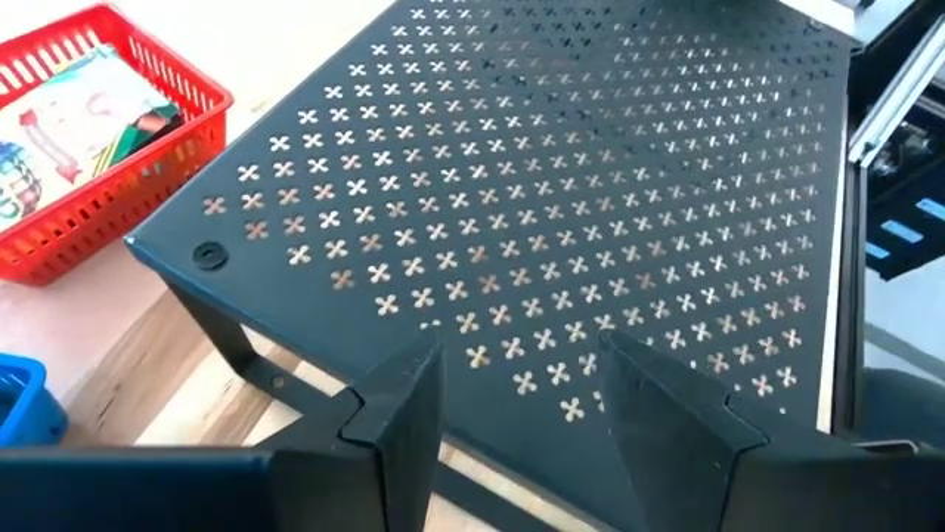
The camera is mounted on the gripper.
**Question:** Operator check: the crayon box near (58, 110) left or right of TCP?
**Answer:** Left

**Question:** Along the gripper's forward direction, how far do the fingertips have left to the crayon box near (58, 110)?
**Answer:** About 6.9 inches

